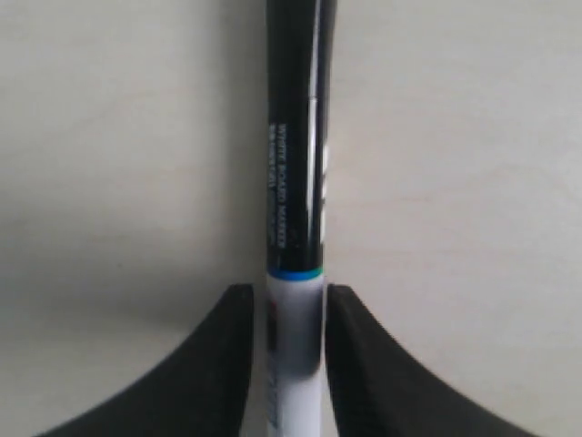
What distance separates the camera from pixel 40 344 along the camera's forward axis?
0.13 metres

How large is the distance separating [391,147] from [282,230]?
3.7 cm

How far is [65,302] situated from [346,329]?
0.09 meters

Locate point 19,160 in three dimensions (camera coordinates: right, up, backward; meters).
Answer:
(-0.072, 0.010, -0.120)

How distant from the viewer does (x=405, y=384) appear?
0.240 feet

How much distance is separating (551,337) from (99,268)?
130 mm

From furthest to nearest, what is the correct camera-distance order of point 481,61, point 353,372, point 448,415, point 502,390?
point 502,390, point 481,61, point 353,372, point 448,415

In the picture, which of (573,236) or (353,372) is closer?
(353,372)

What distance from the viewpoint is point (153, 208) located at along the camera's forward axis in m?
0.12

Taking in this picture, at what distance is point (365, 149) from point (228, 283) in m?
0.05

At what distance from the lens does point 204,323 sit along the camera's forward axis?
0.09 m

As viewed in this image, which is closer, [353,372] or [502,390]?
[353,372]

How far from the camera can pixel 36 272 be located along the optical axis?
5.06 inches

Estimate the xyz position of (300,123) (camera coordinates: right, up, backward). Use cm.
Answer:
(0.3, 1.7, -10.2)

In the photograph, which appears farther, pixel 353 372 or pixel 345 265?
pixel 345 265

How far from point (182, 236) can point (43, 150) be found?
0.04 m

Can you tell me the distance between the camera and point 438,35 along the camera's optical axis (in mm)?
110

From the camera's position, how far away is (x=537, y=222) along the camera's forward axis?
121mm

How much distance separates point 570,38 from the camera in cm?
10.9

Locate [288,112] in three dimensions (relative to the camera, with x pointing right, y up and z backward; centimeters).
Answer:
(0.0, 1.9, -10.1)

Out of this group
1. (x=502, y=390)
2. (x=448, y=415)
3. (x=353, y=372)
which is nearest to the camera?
(x=448, y=415)

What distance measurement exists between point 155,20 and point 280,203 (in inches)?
2.14

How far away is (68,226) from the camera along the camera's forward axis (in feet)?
0.41
